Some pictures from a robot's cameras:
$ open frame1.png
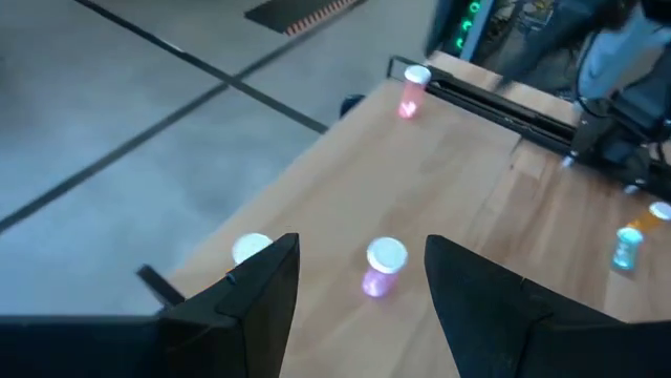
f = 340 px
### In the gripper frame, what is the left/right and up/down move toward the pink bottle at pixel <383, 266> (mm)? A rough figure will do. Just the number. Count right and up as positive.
[+22, -78]

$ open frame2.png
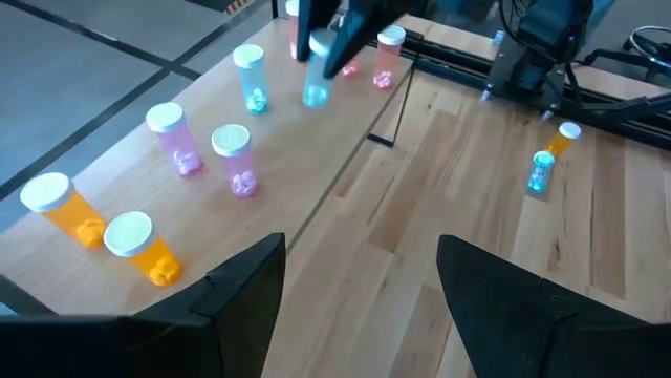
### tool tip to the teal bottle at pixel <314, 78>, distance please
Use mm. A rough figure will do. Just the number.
218

